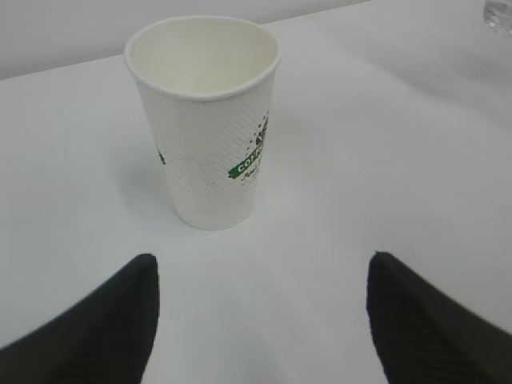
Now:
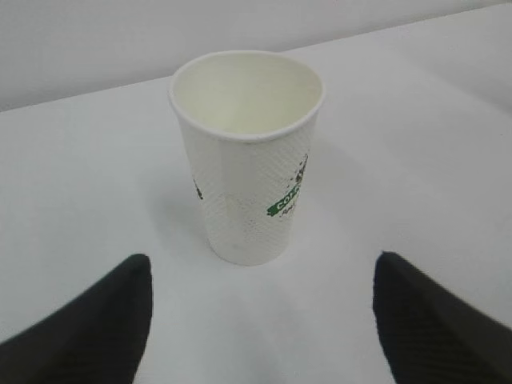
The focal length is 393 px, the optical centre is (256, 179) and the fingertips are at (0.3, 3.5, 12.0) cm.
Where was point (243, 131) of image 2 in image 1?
[200, 91]
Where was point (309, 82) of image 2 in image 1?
[264, 45]
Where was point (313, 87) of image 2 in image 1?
[268, 48]
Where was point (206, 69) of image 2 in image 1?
[164, 34]
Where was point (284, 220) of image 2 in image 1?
[246, 183]
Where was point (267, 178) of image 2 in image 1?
[226, 138]
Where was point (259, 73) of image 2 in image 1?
[217, 38]
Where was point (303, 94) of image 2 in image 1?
[259, 56]
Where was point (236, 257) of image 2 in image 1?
[202, 222]
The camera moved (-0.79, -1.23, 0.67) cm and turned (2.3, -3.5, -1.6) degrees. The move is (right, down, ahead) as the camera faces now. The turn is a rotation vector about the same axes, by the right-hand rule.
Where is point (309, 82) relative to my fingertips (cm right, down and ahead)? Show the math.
Match in image 1: (264, 45)
Lens distortion: small
Without the rotation = (264, 45) rotated by (-2.3, 3.5, 1.6) degrees = (291, 63)
Parallax in y = 63 - 82 = -19 px
Pixels from centre = 63 - 179 = -116 px
Depth = (focal length × move down - pixels from centre × move ahead) / parallax = (393 × (-1.23) - (-116) × 0.67) / (-19) = (-483.39 - (-77.72)) / (-19) = -405.67 / (-19) = 21.4 cm
Right of the camera = (x - centre x) × depth / focal length = (309 - 256) × 21.4 / 393 = 2.9 cm
Down from the camera = (y - centre y) × depth / focal length = (82 - 179) × 21.4 / 393 = -5.3 cm
Offset = (right, down, depth) - fingertips = (2.9, -5.3, 21.4) - (0.3, 3.5, 12.0) = (2.6, -8.8, 9.4) cm
Is that point where the fingertips would close? no
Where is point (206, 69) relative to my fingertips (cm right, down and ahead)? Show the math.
Match in image 1: (164, 34)
Lens distortion: small
Without the rotation = (164, 34) rotated by (-2.3, 3.5, 1.6) degrees = (194, 51)
Parallax in y = 51 - 69 = -18 px
Pixels from centre = 51 - 179 = -128 px
Depth = (focal length × move down - pixels from centre × move ahead) / parallax = (393 × (-1.23) - (-128) × 0.67) / (-18) = (-483.39 - (-85.76)) / (-18) = -397.63 / (-18) = 22.1 cm
Right of the camera = (x - centre x) × depth / focal length = (206 - 256) × 22.1 / 393 = -2.8 cm
Down from the camera = (y - centre y) × depth / focal length = (69 - 179) × 22.1 / 393 = -6.2 cm
Offset = (right, down, depth) - fingertips = (-2.8, -6.2, 22.1) - (0.3, 3.5, 12.0) = (-3.1, -9.7, 10.1) cm
Is that point where the fingertips would close? no
